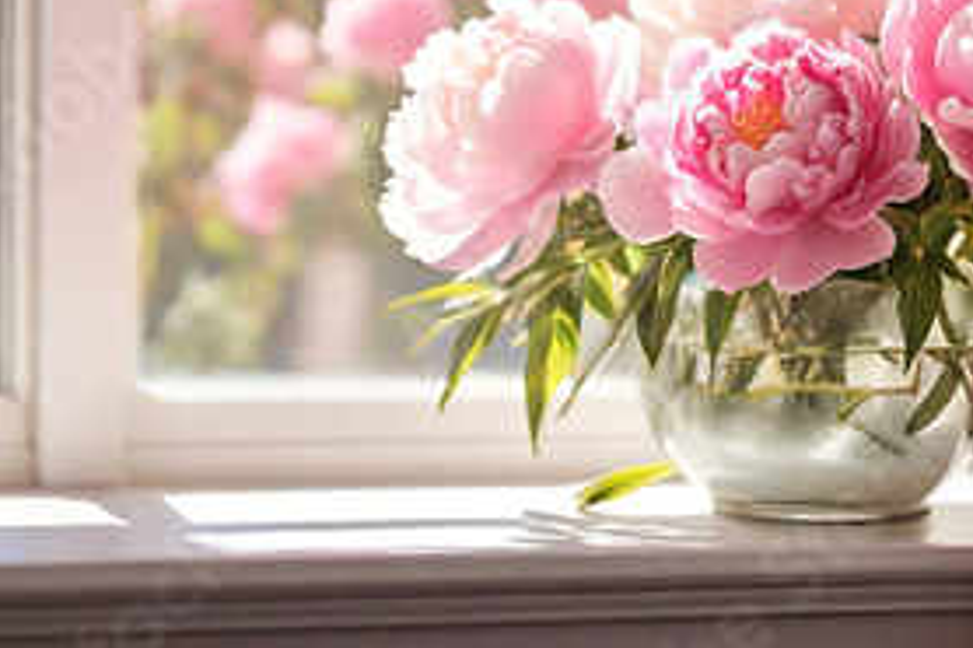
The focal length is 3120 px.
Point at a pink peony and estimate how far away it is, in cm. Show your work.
Location: (768, 159)
Edge pixels: (600, 183), (918, 138)
Apparent span = √((918 - 600)² + (183 - 138)²) = 321 px
True span ≈ 12.7 cm
Distance = focal length × true span / apparent span = 3120 × 12.7 / 321 = 123.4 cm
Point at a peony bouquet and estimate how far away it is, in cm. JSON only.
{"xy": [880, 131], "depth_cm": 123.0}
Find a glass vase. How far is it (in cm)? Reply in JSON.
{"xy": [827, 397], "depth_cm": 130.8}
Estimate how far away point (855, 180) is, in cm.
122.8
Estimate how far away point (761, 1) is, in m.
1.28
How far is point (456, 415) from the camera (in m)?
1.54
